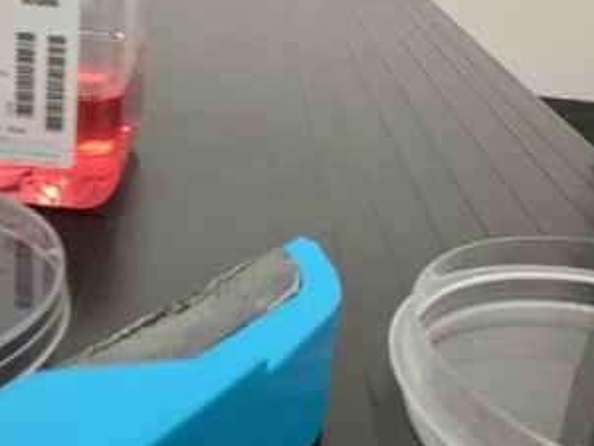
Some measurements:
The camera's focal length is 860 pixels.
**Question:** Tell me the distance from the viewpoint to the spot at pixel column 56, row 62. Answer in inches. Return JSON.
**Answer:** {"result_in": 8.2}

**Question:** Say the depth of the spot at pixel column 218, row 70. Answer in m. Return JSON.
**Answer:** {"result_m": 0.365}

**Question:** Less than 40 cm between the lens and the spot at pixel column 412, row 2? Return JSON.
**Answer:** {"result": false}

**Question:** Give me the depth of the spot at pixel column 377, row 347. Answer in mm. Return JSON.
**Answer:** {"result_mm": 188}

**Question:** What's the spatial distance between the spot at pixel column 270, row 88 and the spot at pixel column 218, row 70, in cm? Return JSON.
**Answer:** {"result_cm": 2.9}

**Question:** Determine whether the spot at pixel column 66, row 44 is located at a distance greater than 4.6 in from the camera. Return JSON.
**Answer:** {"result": true}

